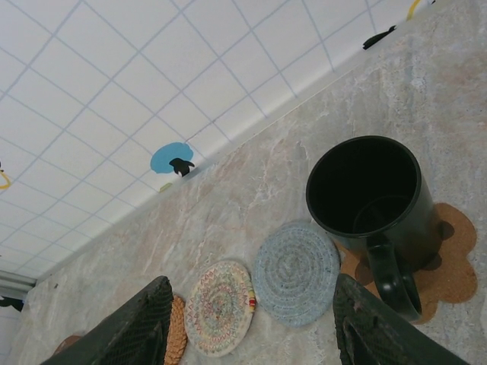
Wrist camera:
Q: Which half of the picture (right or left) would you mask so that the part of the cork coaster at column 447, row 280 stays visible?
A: left
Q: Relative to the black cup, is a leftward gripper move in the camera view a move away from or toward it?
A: away from
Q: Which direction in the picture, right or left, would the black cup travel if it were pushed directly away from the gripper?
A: right
